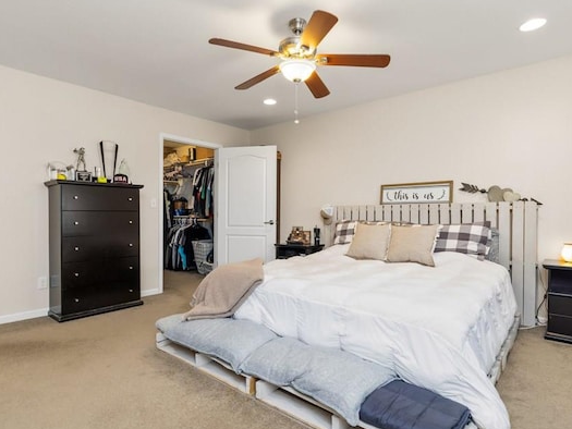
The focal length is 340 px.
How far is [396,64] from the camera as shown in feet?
10.7

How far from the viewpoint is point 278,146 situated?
5.38 m

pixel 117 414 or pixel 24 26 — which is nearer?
pixel 117 414

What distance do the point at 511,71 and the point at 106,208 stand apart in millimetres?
4386

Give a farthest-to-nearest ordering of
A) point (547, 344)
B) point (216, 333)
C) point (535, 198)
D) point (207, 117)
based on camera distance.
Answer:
1. point (207, 117)
2. point (535, 198)
3. point (547, 344)
4. point (216, 333)

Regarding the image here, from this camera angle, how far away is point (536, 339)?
2903 mm

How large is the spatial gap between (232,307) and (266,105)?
9.66 feet

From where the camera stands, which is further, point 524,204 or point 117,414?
point 524,204

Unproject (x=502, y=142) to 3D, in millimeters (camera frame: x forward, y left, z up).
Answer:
(3453, -2188, 731)

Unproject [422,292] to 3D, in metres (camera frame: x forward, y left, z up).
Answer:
(1.97, -0.79, -0.45)

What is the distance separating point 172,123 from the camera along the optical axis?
471 cm

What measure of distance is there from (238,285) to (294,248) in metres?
2.16

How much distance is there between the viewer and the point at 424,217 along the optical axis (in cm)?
385

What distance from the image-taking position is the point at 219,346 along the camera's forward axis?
2.11 meters

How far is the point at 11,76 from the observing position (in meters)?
3.35

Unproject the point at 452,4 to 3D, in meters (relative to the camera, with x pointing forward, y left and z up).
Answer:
(2.32, -1.13, 1.42)

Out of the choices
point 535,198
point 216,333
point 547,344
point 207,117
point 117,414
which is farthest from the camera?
point 207,117

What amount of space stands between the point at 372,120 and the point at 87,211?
3452mm

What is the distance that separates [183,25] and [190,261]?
451 cm

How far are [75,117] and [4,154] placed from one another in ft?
2.60

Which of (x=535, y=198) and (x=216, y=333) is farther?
(x=535, y=198)

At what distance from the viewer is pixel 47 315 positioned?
139 inches

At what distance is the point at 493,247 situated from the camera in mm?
3317
